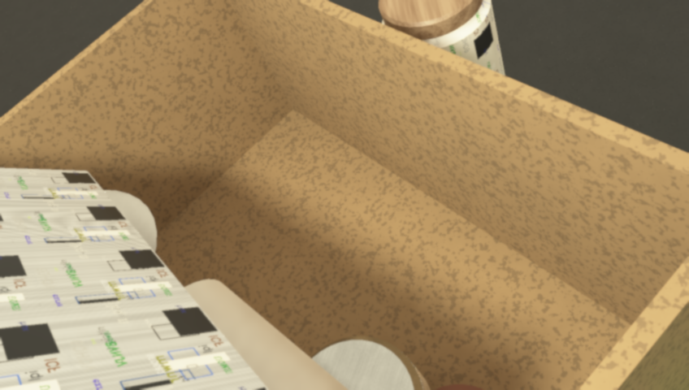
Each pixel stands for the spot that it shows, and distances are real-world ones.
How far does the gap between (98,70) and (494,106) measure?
0.29 meters

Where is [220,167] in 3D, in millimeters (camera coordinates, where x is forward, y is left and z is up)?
(554, 113, 25)

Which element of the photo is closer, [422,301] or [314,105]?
[422,301]

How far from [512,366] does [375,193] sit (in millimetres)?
174

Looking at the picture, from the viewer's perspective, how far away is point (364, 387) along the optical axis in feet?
1.11

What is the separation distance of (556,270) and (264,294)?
0.701 feet

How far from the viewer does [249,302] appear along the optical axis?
1.531ft

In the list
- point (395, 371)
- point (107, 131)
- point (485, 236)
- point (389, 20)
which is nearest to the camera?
point (395, 371)

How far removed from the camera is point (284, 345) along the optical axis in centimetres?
29.8

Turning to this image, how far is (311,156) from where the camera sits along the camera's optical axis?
0.53m

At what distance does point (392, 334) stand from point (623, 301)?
14.6cm

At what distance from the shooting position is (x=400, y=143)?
0.43 metres

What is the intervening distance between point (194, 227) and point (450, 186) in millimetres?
237

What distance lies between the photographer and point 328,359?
0.36 metres

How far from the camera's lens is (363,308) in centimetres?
43.0

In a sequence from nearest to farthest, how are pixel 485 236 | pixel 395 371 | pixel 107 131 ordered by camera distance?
pixel 395 371, pixel 485 236, pixel 107 131

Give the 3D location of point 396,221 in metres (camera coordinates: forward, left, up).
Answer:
(0.463, -0.040, -0.020)

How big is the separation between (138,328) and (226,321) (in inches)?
3.21

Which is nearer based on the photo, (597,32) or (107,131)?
(107,131)

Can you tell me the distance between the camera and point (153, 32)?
1.486 feet

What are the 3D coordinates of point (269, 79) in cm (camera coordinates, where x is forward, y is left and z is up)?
(54.3, 6.7, 10.4)

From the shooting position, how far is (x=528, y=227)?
37.0 centimetres
